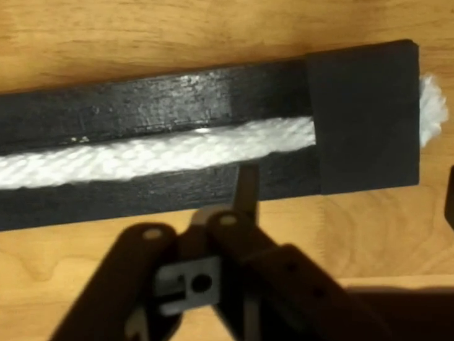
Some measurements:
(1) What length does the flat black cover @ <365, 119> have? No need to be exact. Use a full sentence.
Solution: The span of the flat black cover @ <365, 119> along its longest direction is 7 cm.
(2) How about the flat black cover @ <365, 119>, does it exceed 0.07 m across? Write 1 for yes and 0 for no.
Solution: 0
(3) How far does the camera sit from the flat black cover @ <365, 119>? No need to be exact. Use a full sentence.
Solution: From the viewpoint of this photo, the flat black cover @ <365, 119> is 21 cm away.
